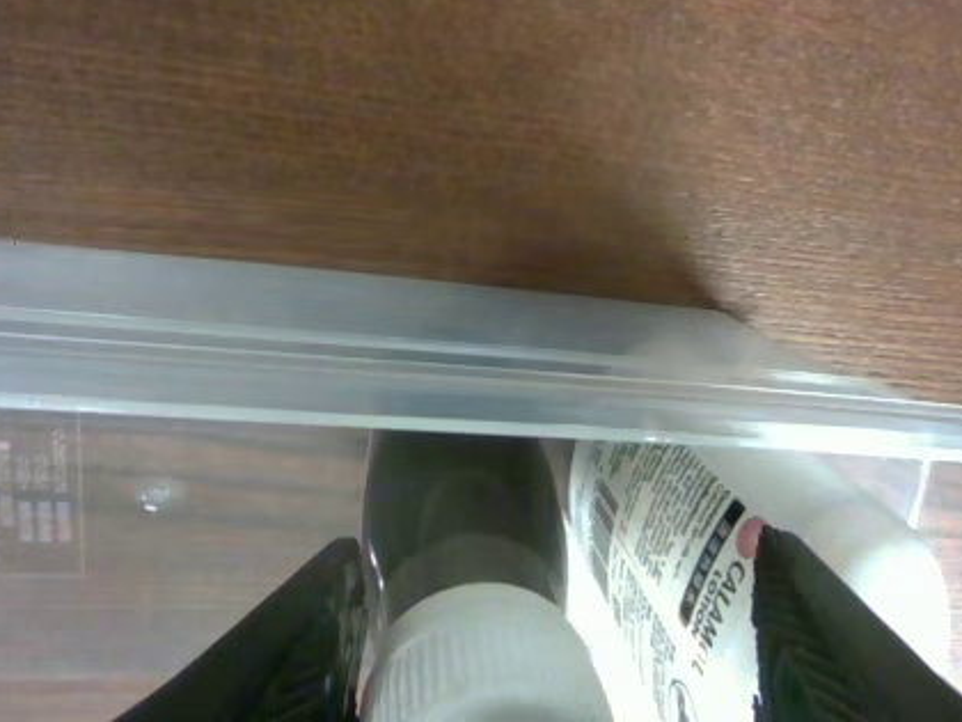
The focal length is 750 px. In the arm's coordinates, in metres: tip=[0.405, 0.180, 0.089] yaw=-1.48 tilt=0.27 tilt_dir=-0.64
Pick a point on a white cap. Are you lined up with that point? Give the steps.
White cap: pixel (484, 654)
Where the gripper would land: (530, 579)
Error right in the image ≈ -0.007 m
Error up in the image ≈ -0.001 m
Image right, in the arm's axes = (cos(yaw), sin(yaw)) = (cos(-1.48), sin(-1.48)) = (0.091, -0.996)
Image up, in the arm's axes = (-sin(yaw), cos(yaw)) = (0.996, 0.091)
Move = error right × image right + error up × image up = -0.007 × (0.091, -0.996) + (-0.001) × (0.996, 0.091) = (-0.002, 0.007) m
Goal = tip + move = (0.405, 0.180) + (-0.002, 0.007) = (0.403, 0.187) m
Length of the move = √((-0.002)² + 0.007²) = 0.007 m
Lined up (within 0.02 m)? 0.007 < 0.02, so yes
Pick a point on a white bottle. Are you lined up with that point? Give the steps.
White bottle: pixel (672, 505)
Where the gripper would land: (530, 579)
Error right in the image ≈ 0.032 m
Error up in the image ≈ -0.010 m (measured parallel to the ground, though from here the point appears above the landing spot)
Image right, in the arm's axes = (cos(yaw), sin(yaw)) = (cos(-1.48), sin(-1.48)) = (0.091, -0.996)
Image up, in the arm's axes = (-sin(yaw), cos(yaw)) = (0.996, 0.091)
Move = error right × image right + error up × image up = 0.032 × (0.091, -0.996) + (-0.010) × (0.996, 0.091) = (-0.007, -0.033) m
Goal = tip + move = (0.405, 0.180) + (-0.007, -0.033) = (0.398, 0.147) m
Length of the move = √((-0.007)² + (-0.033)²) = 0.034 m
Lined up (within 0.02 m)? 0.034 ≥ 0.02, so no
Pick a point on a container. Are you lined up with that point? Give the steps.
Container: pixel (67, 356)
Where the gripper would land: (530, 579)
Error right in the image ≈ -0.051 m
Error up in the image ≈ 0.032 m
Image right, in the arm's axes = (cos(yaw), sin(yaw)) = (cos(-1.48), sin(-1.48)) = (0.091, -0.996)
Image up, in the arm's axes = (-sin(yaw), cos(yaw)) = (0.996, 0.091)
Move = error right × image right + error up × image up = -0.051 × (0.091, -0.996) + 0.032 × (0.996, 0.091) = (0.027, 0.054) m
Goal = tip + move = (0.405, 0.180) + (0.027, 0.054) = (0.432, 0.234) m
Length of the move = √(0.027² + 0.054²) = 0.060 m
Lined up (within 0.02 m)? 0.060 ≥ 0.02, so no
